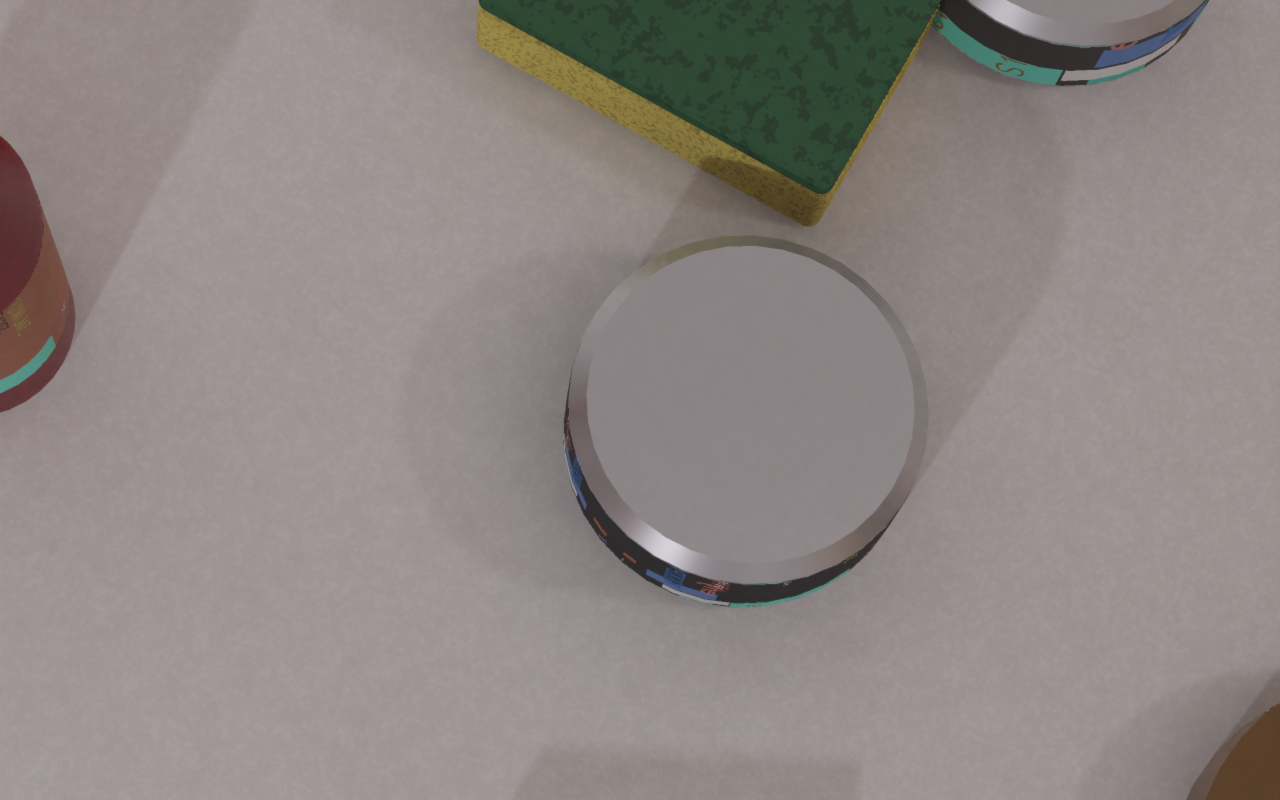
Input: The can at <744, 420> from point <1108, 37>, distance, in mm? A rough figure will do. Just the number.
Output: 135
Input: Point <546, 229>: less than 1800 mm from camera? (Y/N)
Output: Y
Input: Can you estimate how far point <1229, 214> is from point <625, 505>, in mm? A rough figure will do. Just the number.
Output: 182
